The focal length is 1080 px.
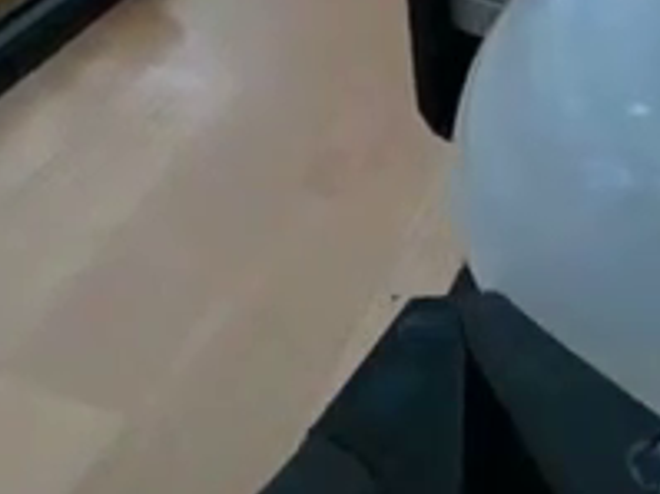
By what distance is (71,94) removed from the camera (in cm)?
40.8

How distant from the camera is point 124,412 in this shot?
0.286 metres

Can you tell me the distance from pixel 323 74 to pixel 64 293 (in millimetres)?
154

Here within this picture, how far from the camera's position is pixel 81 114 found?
397 millimetres

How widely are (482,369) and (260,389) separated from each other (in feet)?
0.689

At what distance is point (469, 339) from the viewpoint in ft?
0.308

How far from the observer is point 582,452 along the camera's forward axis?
72 millimetres

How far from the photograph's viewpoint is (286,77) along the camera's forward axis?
0.424 m

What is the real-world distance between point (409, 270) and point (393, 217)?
2.7 centimetres

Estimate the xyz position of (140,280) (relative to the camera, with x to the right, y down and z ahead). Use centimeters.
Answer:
(-5.7, 0.9, 32.6)

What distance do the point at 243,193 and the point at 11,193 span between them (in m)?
0.077

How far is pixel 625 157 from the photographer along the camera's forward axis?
0.344 feet

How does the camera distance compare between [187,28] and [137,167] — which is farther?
[187,28]

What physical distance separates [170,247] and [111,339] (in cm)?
4.3

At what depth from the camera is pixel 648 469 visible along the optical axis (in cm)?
7.0

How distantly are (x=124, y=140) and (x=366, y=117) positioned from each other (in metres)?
0.089

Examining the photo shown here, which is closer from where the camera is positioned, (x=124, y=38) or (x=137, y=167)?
(x=137, y=167)

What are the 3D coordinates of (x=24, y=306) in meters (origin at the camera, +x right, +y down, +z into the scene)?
(-0.088, 0.017, 0.315)

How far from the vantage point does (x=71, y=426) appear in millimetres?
281

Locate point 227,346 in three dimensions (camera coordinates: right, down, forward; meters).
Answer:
(-0.029, 0.027, 0.305)
